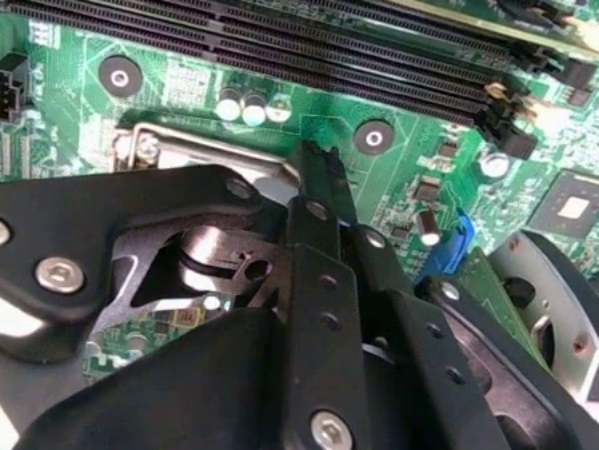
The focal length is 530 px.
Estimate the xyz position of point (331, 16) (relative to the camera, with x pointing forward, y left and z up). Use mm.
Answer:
(137, -8, 55)

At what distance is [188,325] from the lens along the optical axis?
195mm

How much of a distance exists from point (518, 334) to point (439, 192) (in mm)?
53

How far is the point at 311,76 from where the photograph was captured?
14.0 cm

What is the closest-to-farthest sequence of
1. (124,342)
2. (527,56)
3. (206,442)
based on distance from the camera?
(206,442), (527,56), (124,342)

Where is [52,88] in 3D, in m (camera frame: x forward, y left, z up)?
(0.145, 0.070, 0.039)

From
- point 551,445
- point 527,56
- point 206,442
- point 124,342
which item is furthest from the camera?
point 124,342

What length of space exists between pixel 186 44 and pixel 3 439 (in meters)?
0.102

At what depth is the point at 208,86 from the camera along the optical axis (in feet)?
0.484

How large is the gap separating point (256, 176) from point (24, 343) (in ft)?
0.328

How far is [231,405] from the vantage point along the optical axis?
0.071 m

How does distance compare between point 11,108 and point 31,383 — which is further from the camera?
point 11,108

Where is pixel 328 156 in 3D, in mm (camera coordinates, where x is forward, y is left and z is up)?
(153, -8, 20)

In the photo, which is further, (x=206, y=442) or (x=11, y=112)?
(x=11, y=112)

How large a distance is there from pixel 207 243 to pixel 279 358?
4.1 centimetres

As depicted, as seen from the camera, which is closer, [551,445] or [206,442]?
[206,442]

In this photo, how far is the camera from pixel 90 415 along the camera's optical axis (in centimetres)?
6.0

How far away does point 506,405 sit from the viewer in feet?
0.341

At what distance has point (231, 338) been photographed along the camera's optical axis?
3.21 inches

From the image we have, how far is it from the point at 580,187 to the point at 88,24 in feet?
0.506

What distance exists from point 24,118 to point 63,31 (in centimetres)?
3.1

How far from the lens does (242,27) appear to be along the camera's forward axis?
132 mm

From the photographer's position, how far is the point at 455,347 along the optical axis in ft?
0.310
